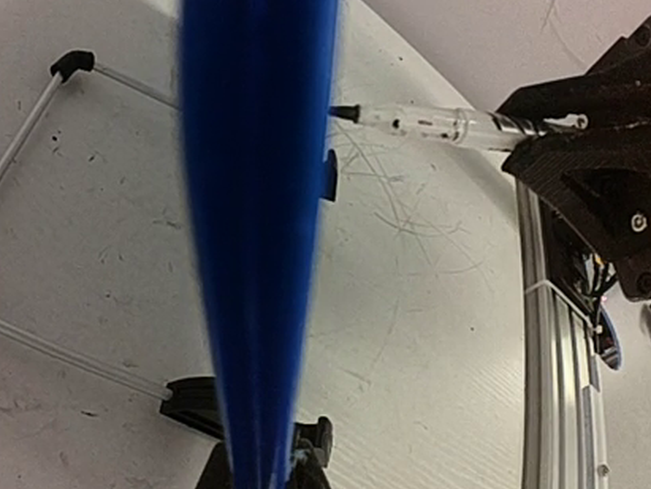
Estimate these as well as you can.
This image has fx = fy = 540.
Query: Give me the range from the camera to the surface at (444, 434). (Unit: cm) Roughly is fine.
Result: About 30 cm.
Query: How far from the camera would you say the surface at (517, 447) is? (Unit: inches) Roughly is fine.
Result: Looks like 13 in.
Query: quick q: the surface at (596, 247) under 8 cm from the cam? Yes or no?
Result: no
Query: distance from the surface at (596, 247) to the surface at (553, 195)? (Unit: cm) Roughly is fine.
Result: My estimate is 4 cm.
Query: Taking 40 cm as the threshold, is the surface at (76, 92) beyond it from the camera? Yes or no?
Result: no
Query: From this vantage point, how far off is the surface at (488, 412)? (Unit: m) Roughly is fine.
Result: Its depth is about 0.34 m.
